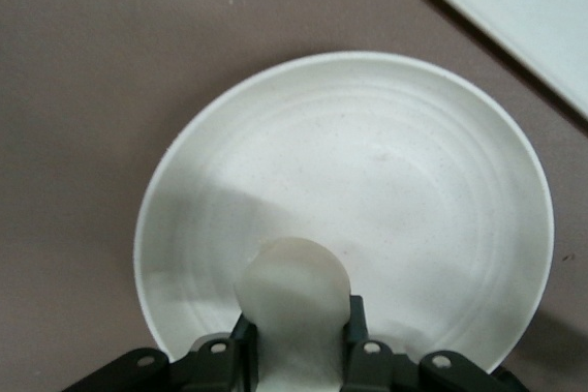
**To point the jaws dead-on at the small cream-white bun at (292, 318), how much should they move horizontally and vertically in the tool frame?**
0.002 metres left / 0.019 metres up.

